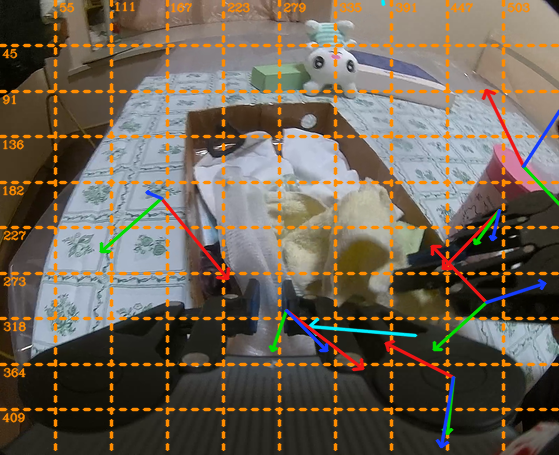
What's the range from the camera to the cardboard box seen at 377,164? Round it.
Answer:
28 centimetres or so.
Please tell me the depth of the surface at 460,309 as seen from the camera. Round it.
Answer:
About 11 centimetres from the camera.
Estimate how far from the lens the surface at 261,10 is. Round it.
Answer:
Estimated at 153 centimetres.
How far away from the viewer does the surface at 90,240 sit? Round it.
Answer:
The camera is 25 centimetres from the surface at 90,240.
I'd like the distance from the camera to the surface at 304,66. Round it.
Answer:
It's roughly 55 centimetres from the lens.
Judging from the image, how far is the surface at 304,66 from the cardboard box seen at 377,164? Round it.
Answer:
Around 41 centimetres, point to point.
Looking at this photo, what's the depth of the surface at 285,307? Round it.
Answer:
Somewhere near 11 centimetres.
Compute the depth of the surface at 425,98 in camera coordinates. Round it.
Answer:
About 56 centimetres.
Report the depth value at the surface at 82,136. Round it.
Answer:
It's roughly 127 centimetres from the lens.
